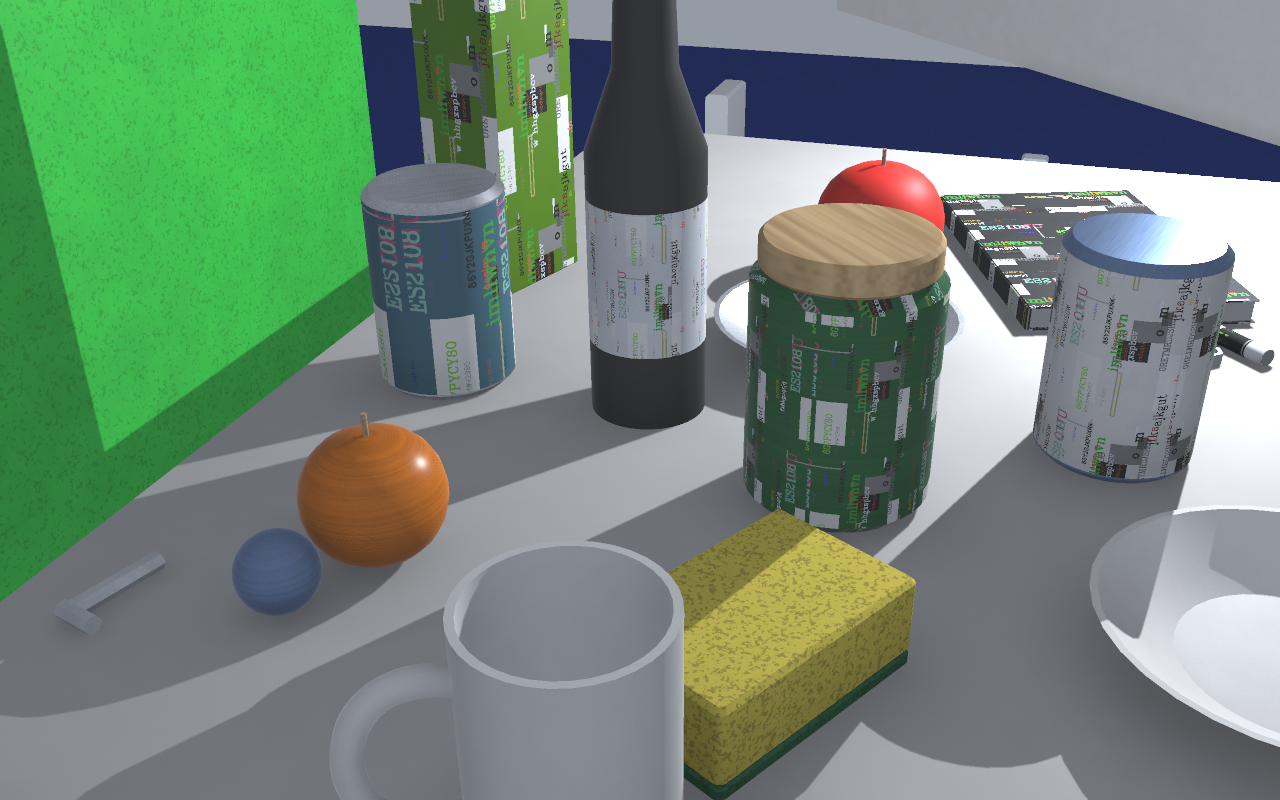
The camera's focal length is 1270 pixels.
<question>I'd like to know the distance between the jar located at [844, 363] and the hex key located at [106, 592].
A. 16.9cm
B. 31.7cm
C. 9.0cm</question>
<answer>B. 31.7cm</answer>
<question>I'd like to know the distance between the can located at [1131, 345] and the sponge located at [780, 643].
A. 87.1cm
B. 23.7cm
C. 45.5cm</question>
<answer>B. 23.7cm</answer>
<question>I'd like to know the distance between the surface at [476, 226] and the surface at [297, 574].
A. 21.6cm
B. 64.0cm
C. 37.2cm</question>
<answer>A. 21.6cm</answer>
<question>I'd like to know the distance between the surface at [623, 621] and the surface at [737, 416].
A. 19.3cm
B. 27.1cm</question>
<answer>B. 27.1cm</answer>
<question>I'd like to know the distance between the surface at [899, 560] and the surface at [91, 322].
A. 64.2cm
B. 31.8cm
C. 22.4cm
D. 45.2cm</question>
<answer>A. 64.2cm</answer>
